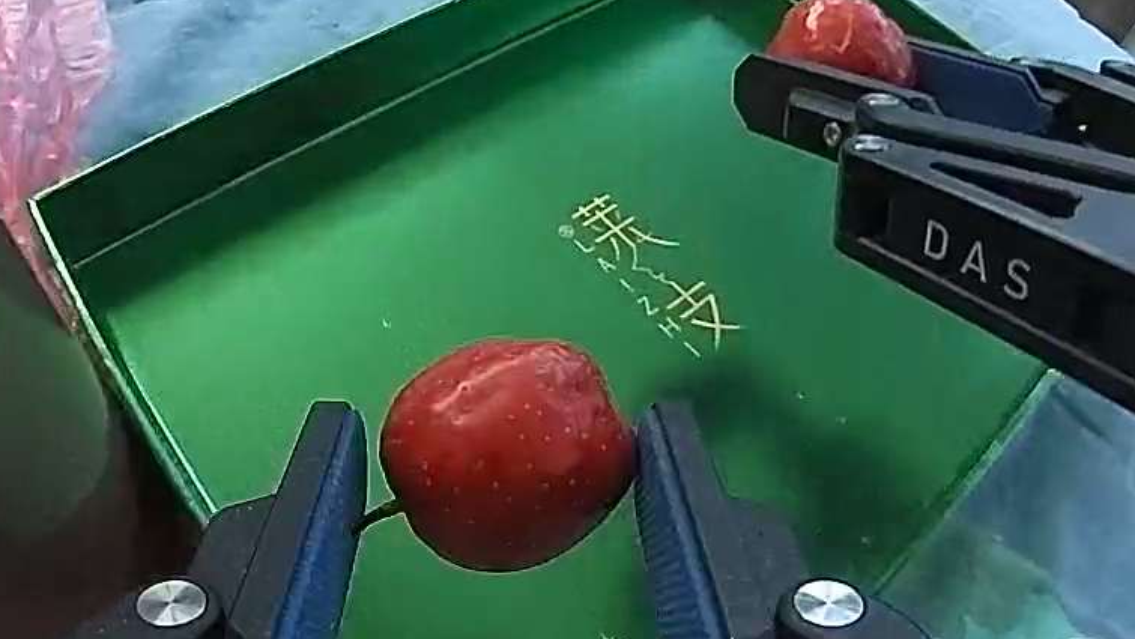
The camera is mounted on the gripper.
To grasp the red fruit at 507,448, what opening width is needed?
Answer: 3.0 cm.
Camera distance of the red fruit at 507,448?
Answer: 10.7 cm.
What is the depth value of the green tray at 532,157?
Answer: 29.9 cm.
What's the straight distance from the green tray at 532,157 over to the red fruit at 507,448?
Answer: 19.8 cm.
